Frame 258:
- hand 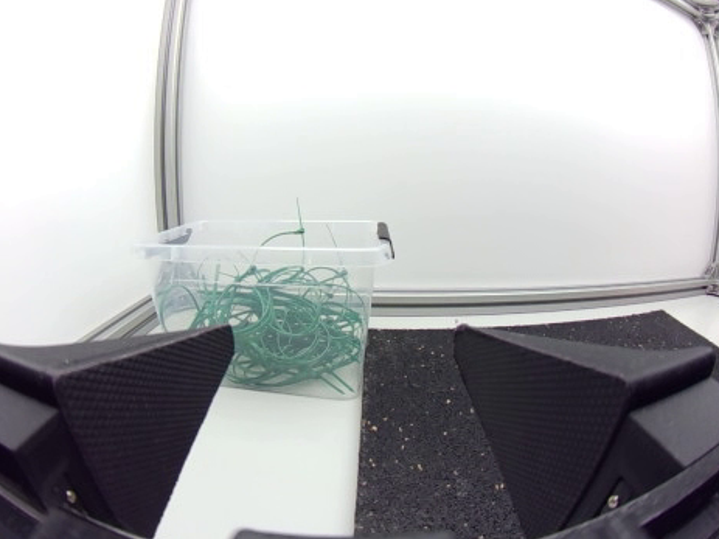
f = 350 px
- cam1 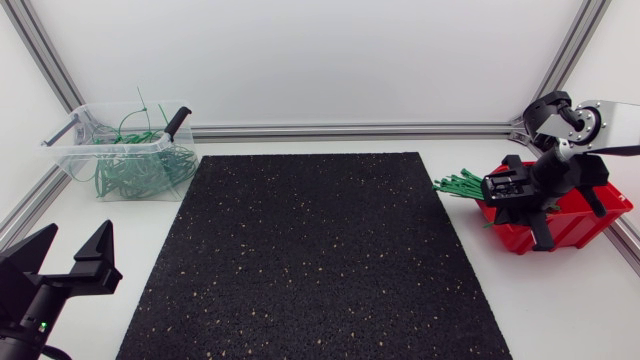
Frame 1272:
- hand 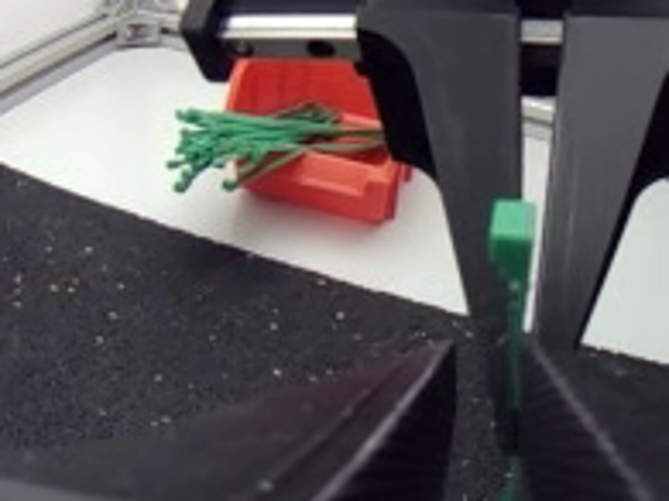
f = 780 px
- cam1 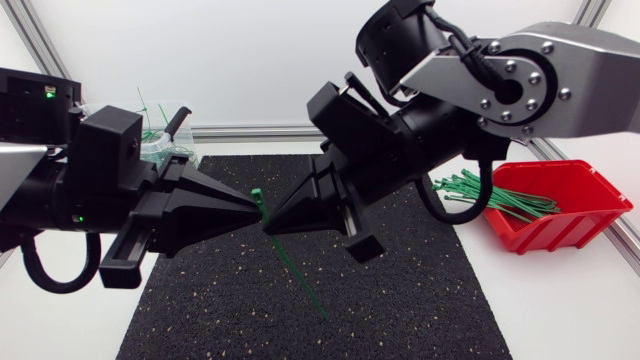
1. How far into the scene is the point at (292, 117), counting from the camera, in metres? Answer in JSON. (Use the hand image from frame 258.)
{"value_m": 0.564}
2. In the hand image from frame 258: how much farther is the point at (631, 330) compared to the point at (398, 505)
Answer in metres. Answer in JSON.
{"value_m": 0.241}
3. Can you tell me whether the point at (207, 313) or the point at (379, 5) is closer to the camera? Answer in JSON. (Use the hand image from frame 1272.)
{"value": "point at (379, 5)"}
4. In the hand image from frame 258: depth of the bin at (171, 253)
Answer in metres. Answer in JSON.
{"value_m": 0.324}
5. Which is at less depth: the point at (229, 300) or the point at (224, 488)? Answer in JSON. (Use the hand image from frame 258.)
{"value": "point at (224, 488)"}
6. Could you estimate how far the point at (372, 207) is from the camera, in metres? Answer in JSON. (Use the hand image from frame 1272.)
{"value_m": 0.620}
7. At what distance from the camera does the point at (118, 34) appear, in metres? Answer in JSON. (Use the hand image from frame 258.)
{"value_m": 0.367}
